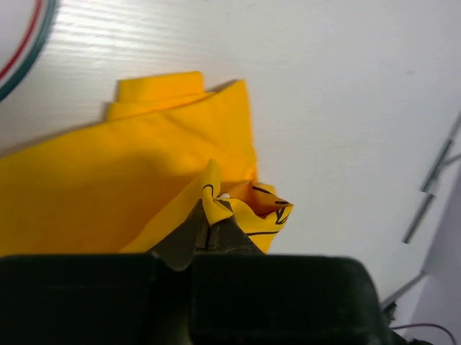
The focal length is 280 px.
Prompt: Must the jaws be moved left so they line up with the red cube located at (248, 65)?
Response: red cube not found

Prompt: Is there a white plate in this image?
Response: yep

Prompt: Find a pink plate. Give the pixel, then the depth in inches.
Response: not in the image

